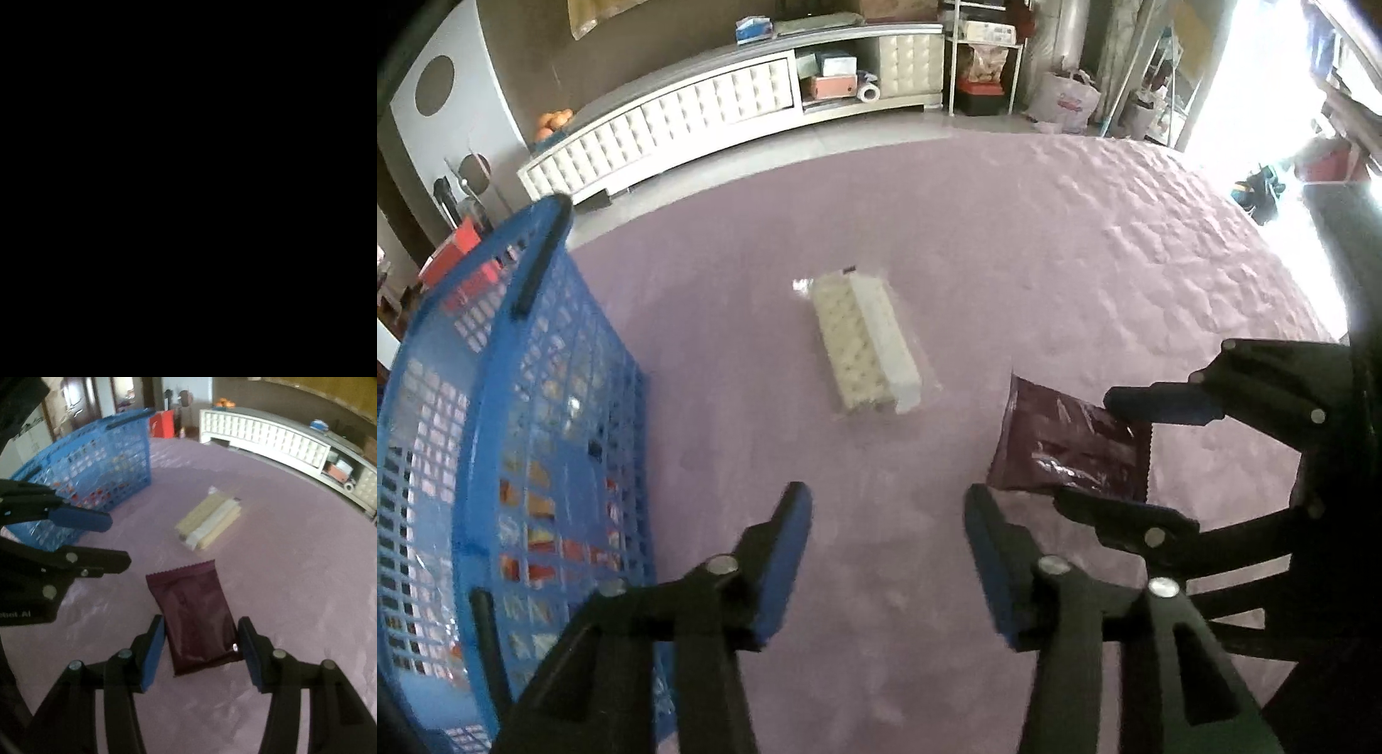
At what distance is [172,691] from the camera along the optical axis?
12.1 centimetres

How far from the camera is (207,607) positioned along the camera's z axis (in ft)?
0.388

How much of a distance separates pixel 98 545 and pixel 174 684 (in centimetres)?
18.6

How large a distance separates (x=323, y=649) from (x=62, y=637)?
10.75 inches

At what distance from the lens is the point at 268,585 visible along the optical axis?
166 millimetres

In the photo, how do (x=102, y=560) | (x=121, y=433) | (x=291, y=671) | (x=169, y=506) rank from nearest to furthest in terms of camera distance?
(x=291, y=671) < (x=102, y=560) < (x=121, y=433) < (x=169, y=506)

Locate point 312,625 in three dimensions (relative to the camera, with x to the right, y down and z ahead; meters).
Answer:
(0.122, 0.059, 0.137)

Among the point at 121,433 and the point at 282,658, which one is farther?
the point at 121,433

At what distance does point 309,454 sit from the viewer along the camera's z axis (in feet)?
3.036

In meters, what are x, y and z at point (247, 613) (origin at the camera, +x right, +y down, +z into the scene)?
(0.054, 0.044, 0.153)

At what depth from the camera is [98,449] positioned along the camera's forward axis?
0.497 feet

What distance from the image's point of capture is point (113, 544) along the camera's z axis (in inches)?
8.23

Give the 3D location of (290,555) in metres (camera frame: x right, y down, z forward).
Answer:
(0.119, -0.013, 0.183)

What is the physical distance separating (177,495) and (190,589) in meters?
0.179

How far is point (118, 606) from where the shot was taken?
16.5 centimetres

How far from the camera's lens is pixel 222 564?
0.183 metres

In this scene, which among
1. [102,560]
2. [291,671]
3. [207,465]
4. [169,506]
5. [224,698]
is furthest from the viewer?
[207,465]

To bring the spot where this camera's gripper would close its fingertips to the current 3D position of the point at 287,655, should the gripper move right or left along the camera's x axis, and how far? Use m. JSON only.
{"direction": "right", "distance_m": 0.035}

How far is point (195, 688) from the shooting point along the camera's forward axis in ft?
0.397

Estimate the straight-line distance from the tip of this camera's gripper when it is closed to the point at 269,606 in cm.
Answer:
7.2

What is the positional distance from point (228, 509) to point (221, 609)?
0.138 m

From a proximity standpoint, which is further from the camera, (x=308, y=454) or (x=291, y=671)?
(x=308, y=454)

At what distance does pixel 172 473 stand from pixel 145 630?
0.270 metres

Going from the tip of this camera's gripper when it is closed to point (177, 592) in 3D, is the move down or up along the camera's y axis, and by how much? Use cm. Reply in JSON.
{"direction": "up", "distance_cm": 2.3}

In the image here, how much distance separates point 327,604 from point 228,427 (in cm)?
164.4

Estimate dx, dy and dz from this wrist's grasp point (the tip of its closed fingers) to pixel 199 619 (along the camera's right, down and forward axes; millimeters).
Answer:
(-4, -7, -13)

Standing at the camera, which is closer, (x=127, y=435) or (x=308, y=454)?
(x=127, y=435)
